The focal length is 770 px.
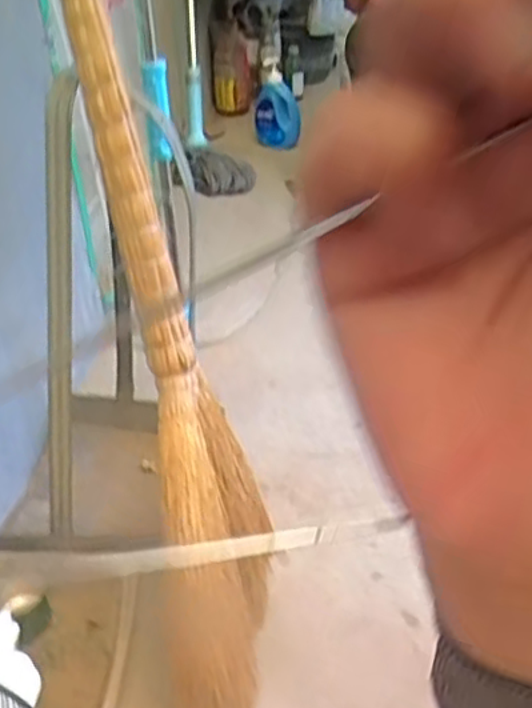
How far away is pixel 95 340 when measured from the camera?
1355 mm

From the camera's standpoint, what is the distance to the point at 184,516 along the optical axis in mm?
771

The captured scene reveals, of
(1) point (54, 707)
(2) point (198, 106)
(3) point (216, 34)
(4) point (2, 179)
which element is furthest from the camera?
(3) point (216, 34)

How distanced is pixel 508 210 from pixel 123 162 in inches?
24.84

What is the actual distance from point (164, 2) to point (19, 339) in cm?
122.1

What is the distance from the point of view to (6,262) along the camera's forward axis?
1051 millimetres

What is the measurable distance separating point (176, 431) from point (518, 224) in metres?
0.653

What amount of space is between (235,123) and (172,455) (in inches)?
63.78

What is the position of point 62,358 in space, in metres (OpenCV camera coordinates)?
(-0.224, 0.004, 0.837)

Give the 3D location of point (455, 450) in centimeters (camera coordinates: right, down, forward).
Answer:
(3.3, 1.7, 13.4)

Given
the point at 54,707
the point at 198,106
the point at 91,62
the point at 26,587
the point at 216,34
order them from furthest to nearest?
the point at 216,34, the point at 198,106, the point at 26,587, the point at 54,707, the point at 91,62

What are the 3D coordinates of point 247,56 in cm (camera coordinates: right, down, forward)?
(-6.2, -97.2, 250.9)

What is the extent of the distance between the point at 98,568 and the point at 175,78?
147.7 centimetres

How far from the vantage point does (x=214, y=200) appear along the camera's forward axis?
75.15 inches

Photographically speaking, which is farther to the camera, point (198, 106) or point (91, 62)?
point (198, 106)

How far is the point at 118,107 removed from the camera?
2.340 feet

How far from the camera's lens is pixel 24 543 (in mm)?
944

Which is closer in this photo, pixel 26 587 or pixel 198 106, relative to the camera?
pixel 26 587

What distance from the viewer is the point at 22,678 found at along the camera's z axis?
547 mm

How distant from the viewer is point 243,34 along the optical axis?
8.246 feet

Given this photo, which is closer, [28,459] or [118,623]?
[118,623]

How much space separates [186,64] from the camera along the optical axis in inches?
77.99

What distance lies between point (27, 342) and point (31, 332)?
1.5 cm
